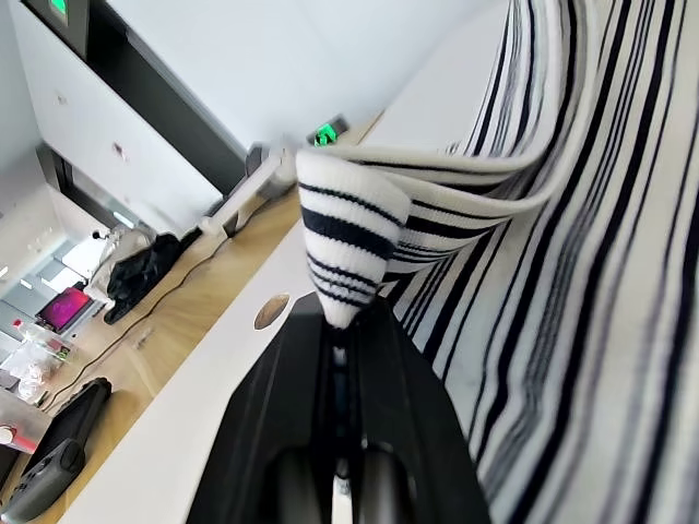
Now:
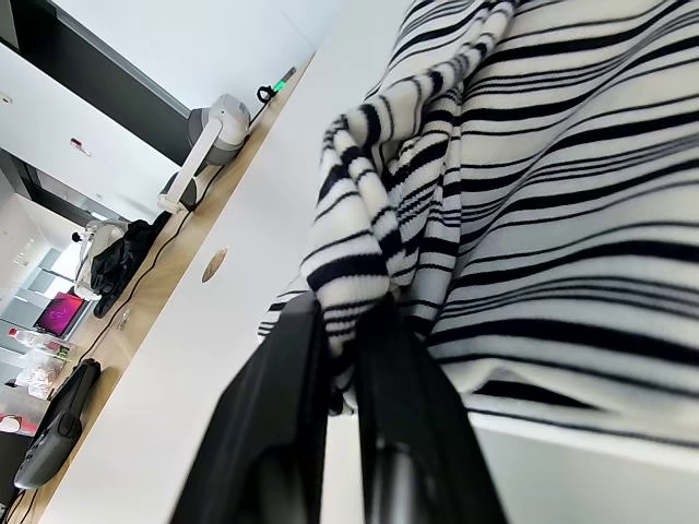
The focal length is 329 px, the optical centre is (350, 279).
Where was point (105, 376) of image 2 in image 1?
[116, 400]
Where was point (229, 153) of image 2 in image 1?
[281, 188]
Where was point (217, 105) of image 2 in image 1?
[280, 142]
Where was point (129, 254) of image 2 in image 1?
[153, 265]
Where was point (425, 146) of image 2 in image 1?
moved
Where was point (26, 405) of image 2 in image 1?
[23, 415]
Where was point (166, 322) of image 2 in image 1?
[203, 361]
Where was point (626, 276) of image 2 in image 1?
out of view
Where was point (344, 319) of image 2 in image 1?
moved
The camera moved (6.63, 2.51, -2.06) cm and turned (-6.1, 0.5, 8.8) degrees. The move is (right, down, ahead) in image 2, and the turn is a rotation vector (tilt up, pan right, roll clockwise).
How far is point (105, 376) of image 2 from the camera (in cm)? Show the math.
In image 1: (116, 400)
Lens distortion: small
Without the rotation = (116, 400) rotated by (6.1, -0.5, -8.8) degrees = (139, 395)
Disparity in x = 139 − 105 = 34 px
Pixels from centre = 139 − 350 = -211 px
Depth = (focal length × move right − pixels from centre × move ahead) / disparity = (329 × 6.63 − (-211) × (-2.06)) / 34 = (2181.27 − 434.66) / 34 = 1746.61 / 34 = 51.4 cm
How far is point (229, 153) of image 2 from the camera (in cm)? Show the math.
In image 1: (281, 188)
Lens distortion: small
Without the rotation = (281, 188) rotated by (6.1, -0.5, -8.8) degrees = (259, 161)
Disparity in x = 259 − 229 = 30 px
Pixels from centre = 259 − 350 = -91 px
Depth = (focal length × move right − pixels from centre × move ahead) / disparity = (329 × 6.63 − (-91) × (-2.06)) / 30 = (2181.27 − 187.46) / 30 = 1993.81 / 30 = 66.5 cm
